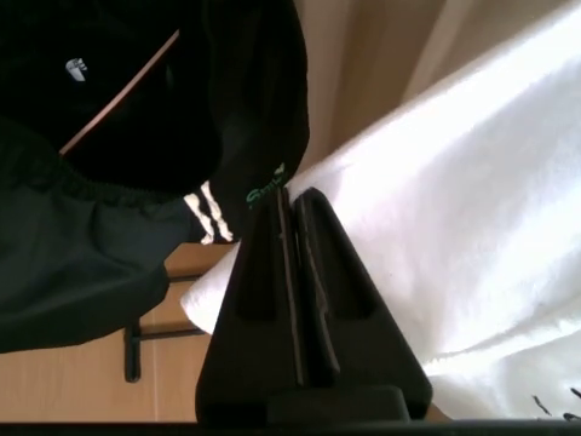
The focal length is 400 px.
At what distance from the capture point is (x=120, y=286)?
1.120 feet

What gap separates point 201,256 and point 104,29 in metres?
1.02

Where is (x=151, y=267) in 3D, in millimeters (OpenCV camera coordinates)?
(-127, 45, 350)

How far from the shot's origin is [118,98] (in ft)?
0.96

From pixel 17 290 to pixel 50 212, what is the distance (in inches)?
2.41

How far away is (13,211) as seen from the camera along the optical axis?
0.23m

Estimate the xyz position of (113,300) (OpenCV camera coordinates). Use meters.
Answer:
(-0.165, 0.077, 0.351)

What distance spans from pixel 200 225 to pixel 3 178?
0.18 m

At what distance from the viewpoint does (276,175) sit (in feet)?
1.89

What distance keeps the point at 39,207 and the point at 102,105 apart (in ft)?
0.31

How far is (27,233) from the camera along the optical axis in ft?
0.78

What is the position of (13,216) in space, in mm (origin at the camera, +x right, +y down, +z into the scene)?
(-170, -1, 226)

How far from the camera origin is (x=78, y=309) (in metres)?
0.32

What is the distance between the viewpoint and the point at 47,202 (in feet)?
0.78

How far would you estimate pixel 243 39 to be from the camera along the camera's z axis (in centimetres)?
35.3

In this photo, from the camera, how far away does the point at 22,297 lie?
257mm
